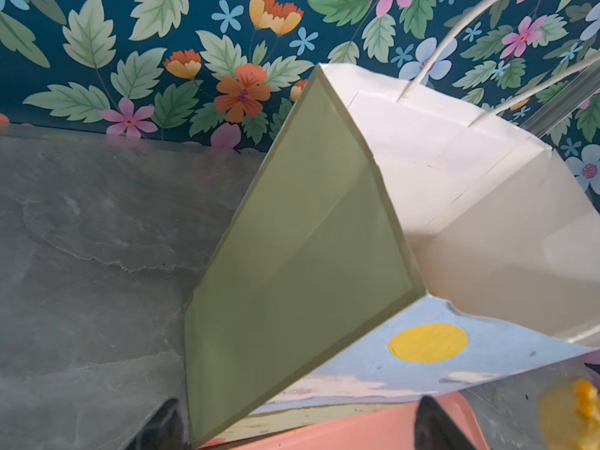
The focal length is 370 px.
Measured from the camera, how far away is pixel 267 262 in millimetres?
203

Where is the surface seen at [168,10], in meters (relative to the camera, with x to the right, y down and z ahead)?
(-0.128, -0.196, 0.350)

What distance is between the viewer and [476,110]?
0.23 metres

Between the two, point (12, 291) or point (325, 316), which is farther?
point (12, 291)

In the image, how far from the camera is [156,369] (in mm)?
320

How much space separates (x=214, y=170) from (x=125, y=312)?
0.20 meters

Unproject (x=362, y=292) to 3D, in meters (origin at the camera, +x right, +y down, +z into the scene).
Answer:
(0.023, 0.023, 0.135)

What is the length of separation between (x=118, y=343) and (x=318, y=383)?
21.3 cm

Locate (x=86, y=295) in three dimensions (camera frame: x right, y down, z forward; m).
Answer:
(-0.185, 0.057, 0.323)

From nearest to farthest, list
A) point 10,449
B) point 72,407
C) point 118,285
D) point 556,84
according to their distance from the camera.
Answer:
point 10,449
point 72,407
point 118,285
point 556,84

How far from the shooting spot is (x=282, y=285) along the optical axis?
0.617 feet

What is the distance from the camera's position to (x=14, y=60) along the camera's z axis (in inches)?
13.46

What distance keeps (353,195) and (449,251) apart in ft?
0.75

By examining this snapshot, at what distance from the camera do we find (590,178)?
2.185 ft

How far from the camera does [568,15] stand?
522mm

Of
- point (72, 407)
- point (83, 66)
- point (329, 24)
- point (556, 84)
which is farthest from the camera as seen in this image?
point (556, 84)

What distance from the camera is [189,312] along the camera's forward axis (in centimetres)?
33.0

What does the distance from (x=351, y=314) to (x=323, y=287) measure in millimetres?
20

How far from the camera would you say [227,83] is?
436 mm

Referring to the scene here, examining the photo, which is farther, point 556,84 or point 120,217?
point 556,84

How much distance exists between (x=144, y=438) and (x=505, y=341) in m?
0.13

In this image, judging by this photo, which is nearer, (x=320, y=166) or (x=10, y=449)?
(x=320, y=166)

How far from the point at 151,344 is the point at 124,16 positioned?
11.27 inches
